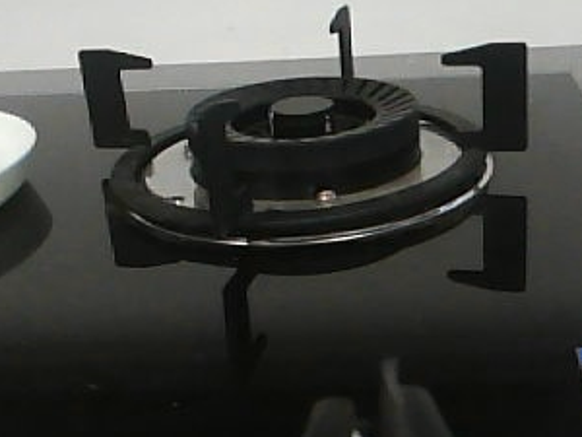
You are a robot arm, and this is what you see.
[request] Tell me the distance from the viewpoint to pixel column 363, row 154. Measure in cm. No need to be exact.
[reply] The depth is 40 cm.
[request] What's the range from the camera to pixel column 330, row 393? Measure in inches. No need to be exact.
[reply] I'd say 11 in.
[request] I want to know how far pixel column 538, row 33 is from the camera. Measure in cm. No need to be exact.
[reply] Around 68 cm.
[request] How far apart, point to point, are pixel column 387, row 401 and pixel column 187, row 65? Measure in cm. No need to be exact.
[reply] It comes to 64 cm.
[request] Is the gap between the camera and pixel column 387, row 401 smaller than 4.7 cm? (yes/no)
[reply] no
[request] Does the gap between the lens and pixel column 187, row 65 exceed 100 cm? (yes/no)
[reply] no
